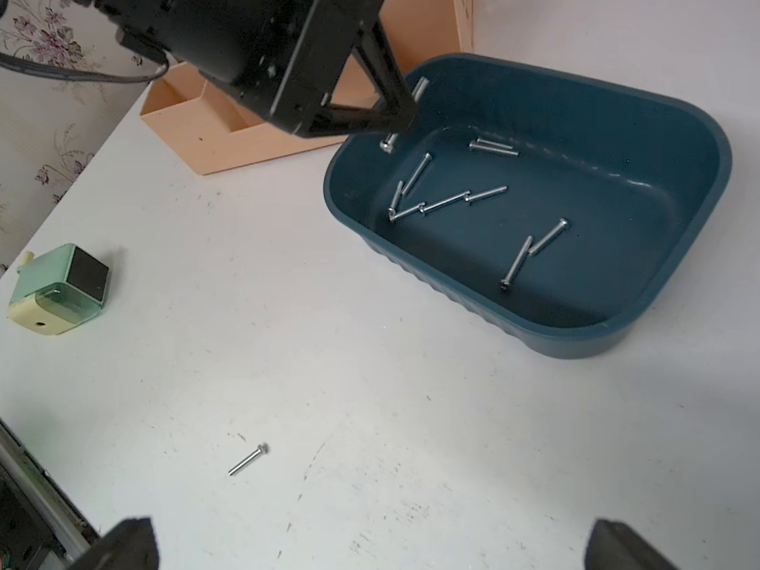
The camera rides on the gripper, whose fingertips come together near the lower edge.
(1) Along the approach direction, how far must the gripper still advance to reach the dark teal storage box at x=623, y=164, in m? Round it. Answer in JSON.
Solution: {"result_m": 0.27}
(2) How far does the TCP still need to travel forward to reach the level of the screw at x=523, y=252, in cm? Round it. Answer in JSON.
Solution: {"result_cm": 25}
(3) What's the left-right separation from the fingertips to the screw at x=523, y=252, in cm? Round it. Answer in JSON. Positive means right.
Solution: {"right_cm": 12}
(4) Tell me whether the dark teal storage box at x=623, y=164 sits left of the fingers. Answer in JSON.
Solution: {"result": false}
